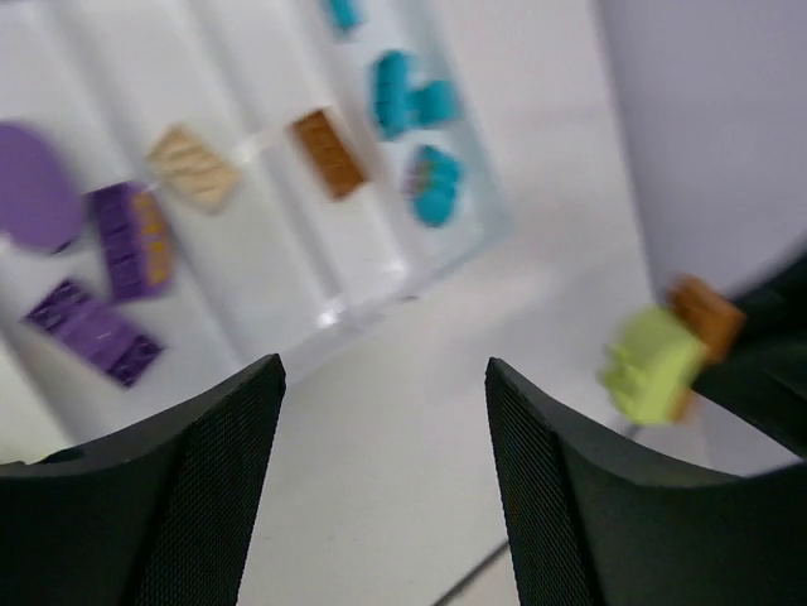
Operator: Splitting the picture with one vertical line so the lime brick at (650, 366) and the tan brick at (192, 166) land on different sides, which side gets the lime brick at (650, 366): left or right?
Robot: right
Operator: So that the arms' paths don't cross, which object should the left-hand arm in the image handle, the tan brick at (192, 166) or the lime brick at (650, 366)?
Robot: the tan brick
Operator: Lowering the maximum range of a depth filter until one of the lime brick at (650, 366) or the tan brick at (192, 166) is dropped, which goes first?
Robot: the tan brick
